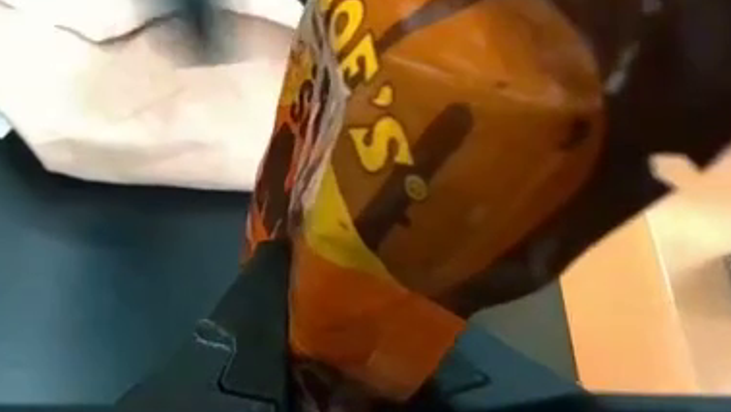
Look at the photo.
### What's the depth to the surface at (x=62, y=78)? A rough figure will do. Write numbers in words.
Twenty-four centimetres.

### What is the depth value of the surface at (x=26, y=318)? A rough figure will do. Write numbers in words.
Twenty-two centimetres.

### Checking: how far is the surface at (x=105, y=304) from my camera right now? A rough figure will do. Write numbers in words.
Twenty-four centimetres.

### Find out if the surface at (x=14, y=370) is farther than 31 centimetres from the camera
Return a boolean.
False

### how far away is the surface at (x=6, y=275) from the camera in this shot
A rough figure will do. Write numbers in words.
Twenty-three centimetres.

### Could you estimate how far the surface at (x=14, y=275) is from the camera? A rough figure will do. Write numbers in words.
Twenty-three centimetres.

